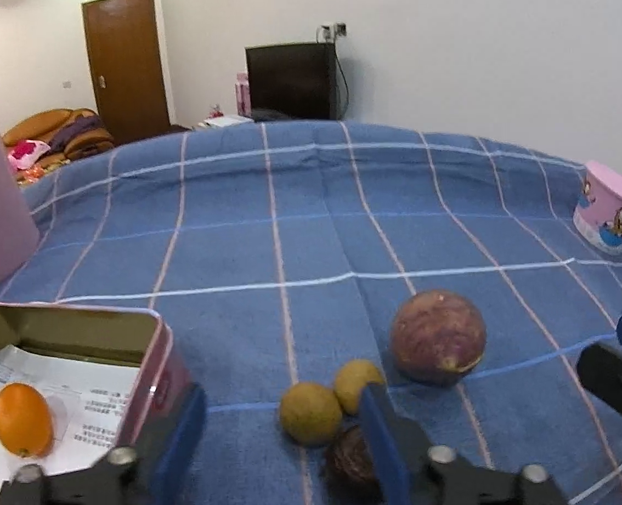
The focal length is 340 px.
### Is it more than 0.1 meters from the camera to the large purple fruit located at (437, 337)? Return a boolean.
True

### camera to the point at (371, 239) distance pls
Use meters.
0.277 meters

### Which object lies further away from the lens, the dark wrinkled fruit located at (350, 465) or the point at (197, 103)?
The point at (197, 103)

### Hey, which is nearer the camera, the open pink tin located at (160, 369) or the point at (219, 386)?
The open pink tin located at (160, 369)

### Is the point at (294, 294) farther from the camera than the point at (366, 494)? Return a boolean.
True

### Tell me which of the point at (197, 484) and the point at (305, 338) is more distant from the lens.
The point at (305, 338)

